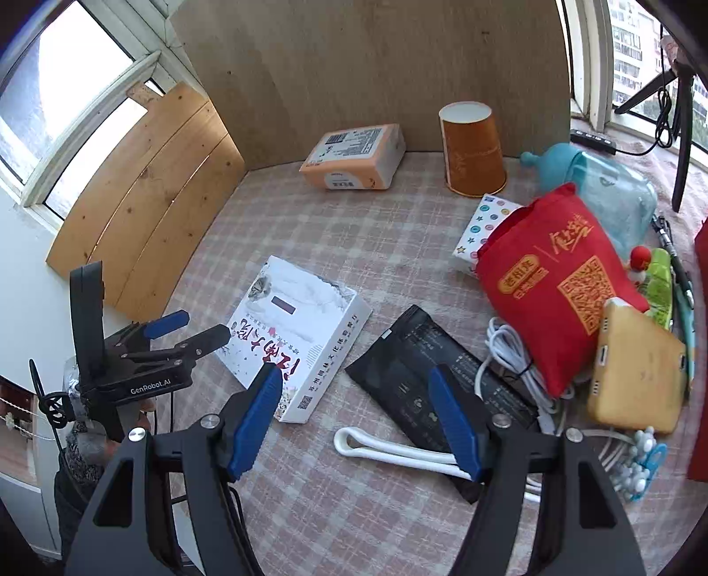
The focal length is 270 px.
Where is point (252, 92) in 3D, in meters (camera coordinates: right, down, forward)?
(-0.164, -0.324, 0.323)

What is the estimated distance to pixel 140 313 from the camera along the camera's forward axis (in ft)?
1.221

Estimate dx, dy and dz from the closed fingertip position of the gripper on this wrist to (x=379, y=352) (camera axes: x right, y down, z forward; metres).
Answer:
(0.019, 0.009, 0.085)

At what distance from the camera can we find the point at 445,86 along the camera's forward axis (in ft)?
0.716

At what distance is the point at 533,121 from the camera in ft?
0.648

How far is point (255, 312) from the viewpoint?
24.5 centimetres

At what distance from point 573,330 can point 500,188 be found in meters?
0.181

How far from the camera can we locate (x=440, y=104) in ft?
0.789

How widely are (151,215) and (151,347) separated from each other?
0.773 ft

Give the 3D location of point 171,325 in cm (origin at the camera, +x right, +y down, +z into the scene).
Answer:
(-20.5, 3.4, 25.4)

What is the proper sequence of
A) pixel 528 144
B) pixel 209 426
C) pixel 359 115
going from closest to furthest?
pixel 209 426 < pixel 528 144 < pixel 359 115

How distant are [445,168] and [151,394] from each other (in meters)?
0.357

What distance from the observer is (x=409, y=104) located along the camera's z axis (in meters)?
0.259

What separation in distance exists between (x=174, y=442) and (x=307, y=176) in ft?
1.062

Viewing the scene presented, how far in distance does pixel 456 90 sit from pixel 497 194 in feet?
0.408

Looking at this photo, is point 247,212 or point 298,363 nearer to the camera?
point 298,363

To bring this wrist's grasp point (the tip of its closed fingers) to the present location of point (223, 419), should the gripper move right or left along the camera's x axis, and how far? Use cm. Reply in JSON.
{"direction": "left", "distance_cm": 4.2}

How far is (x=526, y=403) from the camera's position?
0.480ft

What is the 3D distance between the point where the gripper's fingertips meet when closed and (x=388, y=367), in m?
0.077

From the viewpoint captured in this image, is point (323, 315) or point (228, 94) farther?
point (228, 94)

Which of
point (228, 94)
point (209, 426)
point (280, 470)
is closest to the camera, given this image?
point (209, 426)

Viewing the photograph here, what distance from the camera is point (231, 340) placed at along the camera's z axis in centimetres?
24.4

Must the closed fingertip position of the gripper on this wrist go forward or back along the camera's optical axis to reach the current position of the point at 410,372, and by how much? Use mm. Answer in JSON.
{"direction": "forward", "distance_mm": 60}

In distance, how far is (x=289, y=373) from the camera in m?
0.201

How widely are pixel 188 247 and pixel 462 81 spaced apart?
497 mm

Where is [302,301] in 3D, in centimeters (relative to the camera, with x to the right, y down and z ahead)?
(-4.4, 0.5, 22.6)

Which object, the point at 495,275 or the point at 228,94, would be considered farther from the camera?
the point at 228,94
